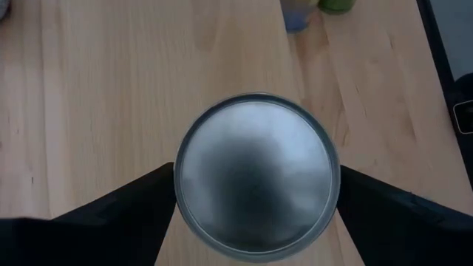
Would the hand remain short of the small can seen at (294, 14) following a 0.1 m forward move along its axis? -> yep
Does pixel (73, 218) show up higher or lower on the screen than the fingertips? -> lower
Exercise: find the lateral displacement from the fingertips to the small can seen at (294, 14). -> right: 0.066 m
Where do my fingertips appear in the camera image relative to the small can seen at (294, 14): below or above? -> below
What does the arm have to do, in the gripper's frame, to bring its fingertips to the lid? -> left: 0.002 m; up: 0.010 m; back: 0.009 m
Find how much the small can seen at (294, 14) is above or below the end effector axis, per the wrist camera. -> up: 0.100 m
